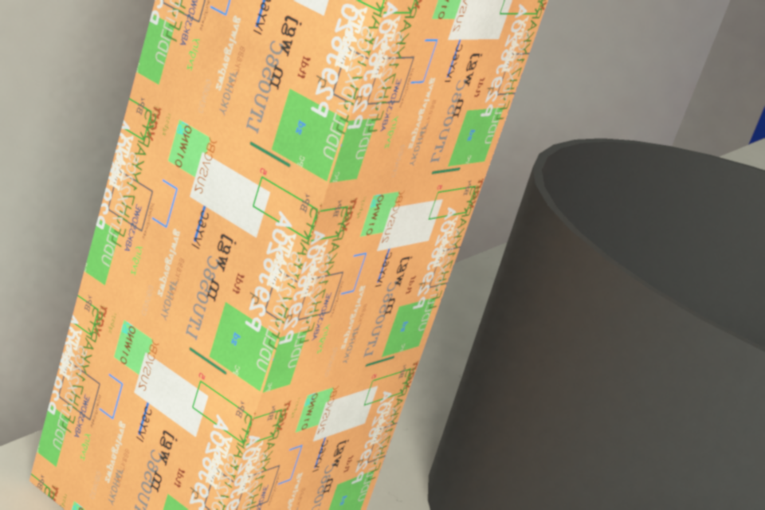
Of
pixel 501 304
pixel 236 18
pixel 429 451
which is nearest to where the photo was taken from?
pixel 236 18

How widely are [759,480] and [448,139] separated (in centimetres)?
12.1

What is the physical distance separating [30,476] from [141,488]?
45mm

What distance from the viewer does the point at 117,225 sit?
16.26 inches

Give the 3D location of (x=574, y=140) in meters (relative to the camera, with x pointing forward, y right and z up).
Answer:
(0.530, 0.066, 0.039)

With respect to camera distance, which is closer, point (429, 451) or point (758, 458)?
point (758, 458)

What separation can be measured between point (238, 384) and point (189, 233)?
0.041 m

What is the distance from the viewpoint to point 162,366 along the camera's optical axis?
410 mm

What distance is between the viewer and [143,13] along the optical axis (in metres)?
0.562

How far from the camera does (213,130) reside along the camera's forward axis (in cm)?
38.9

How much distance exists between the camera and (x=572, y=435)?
1.428 feet

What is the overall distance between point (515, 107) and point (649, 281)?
353mm

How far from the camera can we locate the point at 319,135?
1.211ft

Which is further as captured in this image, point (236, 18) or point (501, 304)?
point (501, 304)

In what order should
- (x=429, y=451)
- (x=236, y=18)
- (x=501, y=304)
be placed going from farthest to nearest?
(x=429, y=451), (x=501, y=304), (x=236, y=18)

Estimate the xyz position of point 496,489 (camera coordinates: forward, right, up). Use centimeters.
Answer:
(46.2, 3.4, -7.0)

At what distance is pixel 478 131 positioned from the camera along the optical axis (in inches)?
16.33

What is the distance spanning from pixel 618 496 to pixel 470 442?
6.6cm

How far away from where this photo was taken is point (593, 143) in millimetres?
536

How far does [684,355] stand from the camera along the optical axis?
0.408 metres

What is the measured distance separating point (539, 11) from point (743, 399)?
11.5 centimetres

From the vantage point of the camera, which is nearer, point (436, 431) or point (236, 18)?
point (236, 18)

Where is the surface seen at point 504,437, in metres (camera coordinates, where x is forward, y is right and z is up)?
(0.460, 0.036, -0.054)
